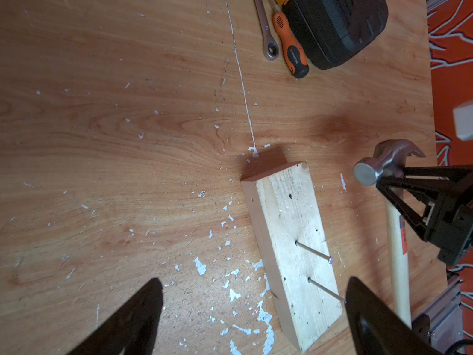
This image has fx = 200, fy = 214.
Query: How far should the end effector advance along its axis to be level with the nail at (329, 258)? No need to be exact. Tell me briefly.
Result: About 76 mm, forward only.
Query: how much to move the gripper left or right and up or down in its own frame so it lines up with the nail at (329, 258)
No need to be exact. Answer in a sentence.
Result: The sideways and vertical offset from the gripper's axis to the nail at (329, 258) is 73 mm to the right and 68 mm down.
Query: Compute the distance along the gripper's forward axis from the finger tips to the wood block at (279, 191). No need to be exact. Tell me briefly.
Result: 134 mm in the pointing direction.
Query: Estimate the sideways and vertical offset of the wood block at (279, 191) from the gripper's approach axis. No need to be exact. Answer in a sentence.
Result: The gripper should go 29 mm to the right and 32 mm down.
